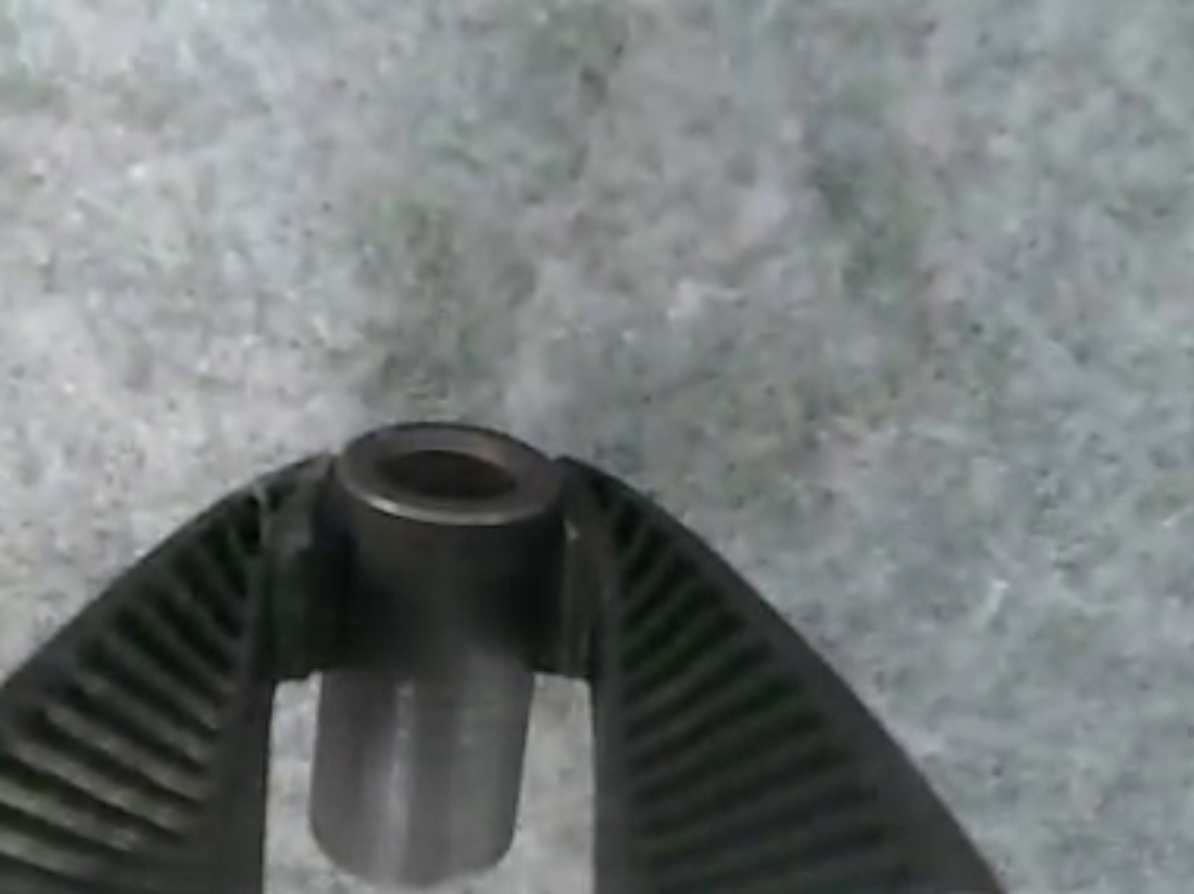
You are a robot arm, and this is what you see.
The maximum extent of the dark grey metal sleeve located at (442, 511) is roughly 4 cm.
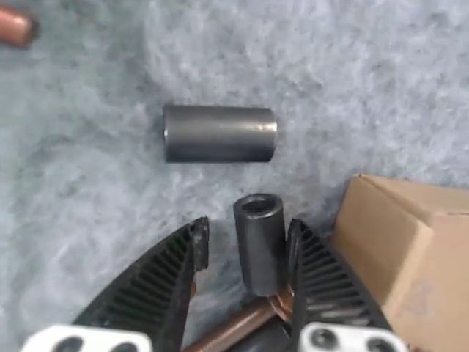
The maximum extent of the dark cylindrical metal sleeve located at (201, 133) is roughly 4 cm.
